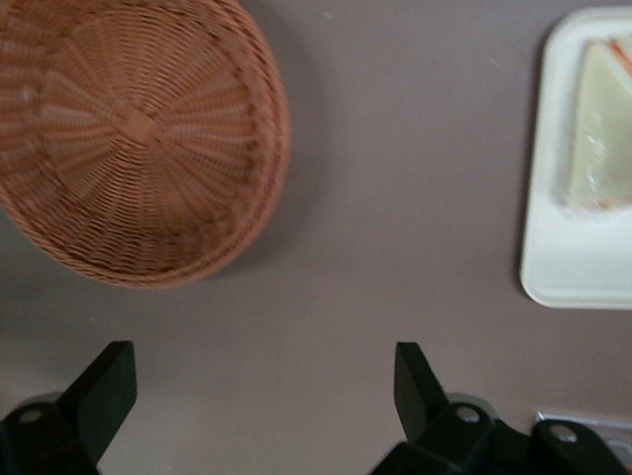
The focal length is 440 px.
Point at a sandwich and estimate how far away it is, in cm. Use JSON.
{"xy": [613, 132], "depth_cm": 38.8}
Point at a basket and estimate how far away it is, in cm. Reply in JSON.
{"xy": [128, 115], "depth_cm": 42.2}
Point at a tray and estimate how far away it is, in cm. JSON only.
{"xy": [590, 270], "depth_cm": 42.3}
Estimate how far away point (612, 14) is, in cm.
36.6
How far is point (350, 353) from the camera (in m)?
0.478
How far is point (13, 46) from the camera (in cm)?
39.4
